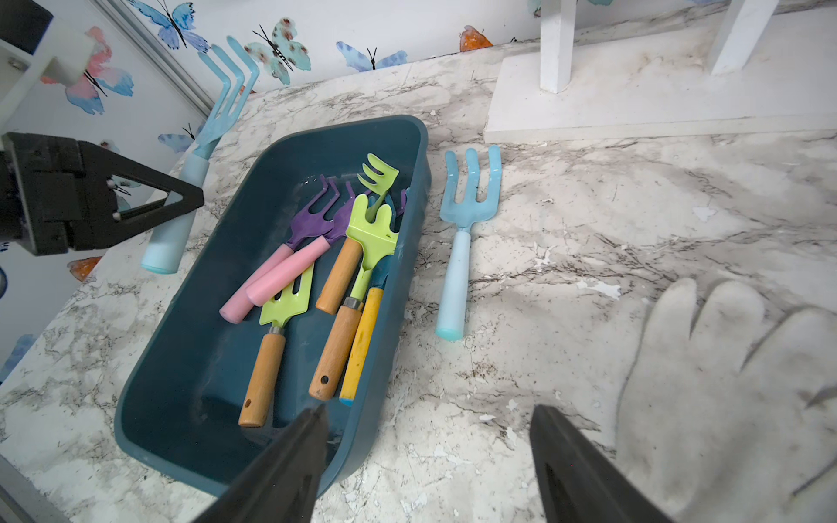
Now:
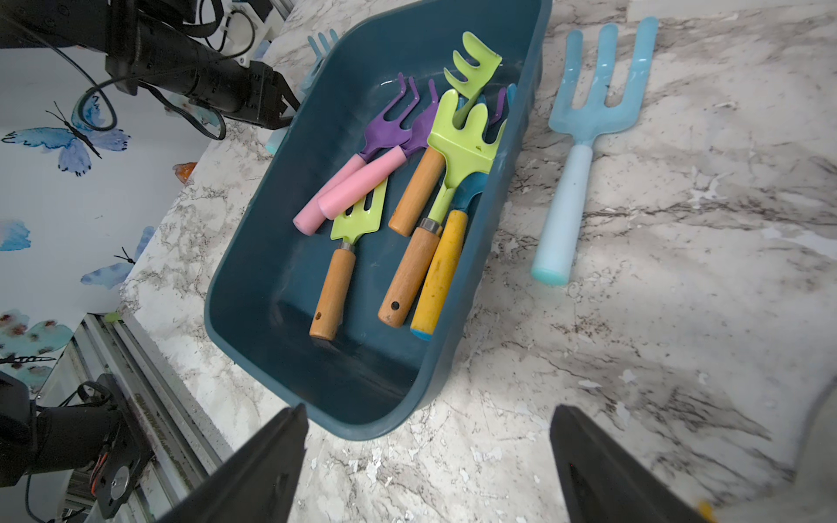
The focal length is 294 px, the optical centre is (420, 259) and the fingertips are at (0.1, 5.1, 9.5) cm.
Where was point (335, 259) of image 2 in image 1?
[265, 344]
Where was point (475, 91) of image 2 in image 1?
[384, 191]
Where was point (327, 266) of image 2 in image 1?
[256, 352]
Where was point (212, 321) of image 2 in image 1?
[125, 429]
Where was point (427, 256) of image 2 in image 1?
[351, 329]
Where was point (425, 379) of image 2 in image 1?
[349, 440]
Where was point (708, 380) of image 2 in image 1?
[561, 396]
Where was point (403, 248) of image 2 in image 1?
[330, 325]
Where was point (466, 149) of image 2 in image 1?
[378, 237]
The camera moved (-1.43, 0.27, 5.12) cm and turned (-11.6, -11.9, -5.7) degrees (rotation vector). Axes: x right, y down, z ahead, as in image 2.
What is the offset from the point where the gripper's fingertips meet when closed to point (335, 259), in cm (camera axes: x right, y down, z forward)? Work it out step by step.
Same point in image 1: (265, 344)
Lens distortion: small
With the camera's turn undone = (265, 344) rotated by (11.6, 11.9, 5.7) degrees = (336, 267)
Parallax in y = 267 - 259 = 8 px, too small to triangulate
Depth by eye ~ 28.1 cm
Right of the camera = (x - centre x) * depth / focal length = (335 - 420) * 28.1 / 294 = -8.1 cm
Down from the camera = (y - centre y) * depth / focal length = (259 - 259) * 28.1 / 294 = 0.0 cm
Offset = (right, down, depth) - fingertips = (-8.1, 0.0, 28.1) - (0.1, 5.1, 9.5) = (-8.2, -5.1, 18.6) cm
Between the fingers? no
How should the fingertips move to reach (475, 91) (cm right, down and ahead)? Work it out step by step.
Same point in image 1: (384, 191)
Lens distortion: small, but non-square pixels can throw off triangulation
Depth by eye ~ 26.5 cm
Right of the camera ~ 5.0 cm
Down from the camera ~ -14.2 cm
Offset = (right, down, depth) - fingertips = (5.0, -14.2, 26.5) - (0.1, 5.1, 9.5) = (4.9, -19.3, 17.0) cm
Between the fingers? no
